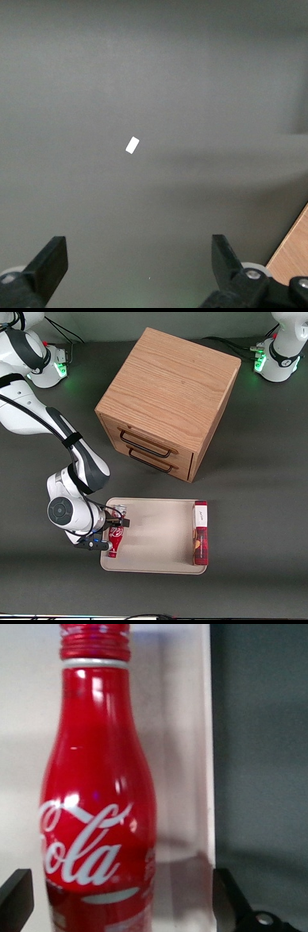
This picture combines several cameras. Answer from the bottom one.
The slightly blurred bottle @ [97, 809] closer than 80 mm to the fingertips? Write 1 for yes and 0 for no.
1
